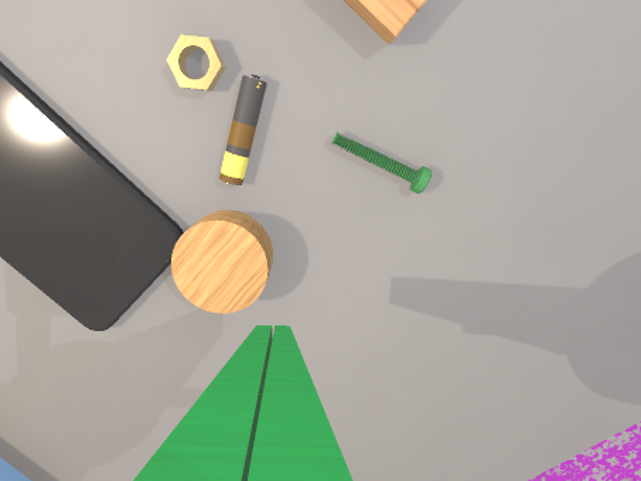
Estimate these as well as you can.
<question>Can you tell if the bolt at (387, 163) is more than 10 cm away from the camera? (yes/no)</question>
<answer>Yes</answer>
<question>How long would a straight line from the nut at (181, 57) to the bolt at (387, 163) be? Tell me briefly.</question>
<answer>It's about 9.5 cm.</answer>
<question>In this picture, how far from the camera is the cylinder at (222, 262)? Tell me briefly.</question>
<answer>I'd estimate 19.5 cm.</answer>
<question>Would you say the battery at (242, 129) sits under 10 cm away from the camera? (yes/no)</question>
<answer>No</answer>
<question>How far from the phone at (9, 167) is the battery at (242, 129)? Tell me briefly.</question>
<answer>Just about 10.6 cm.</answer>
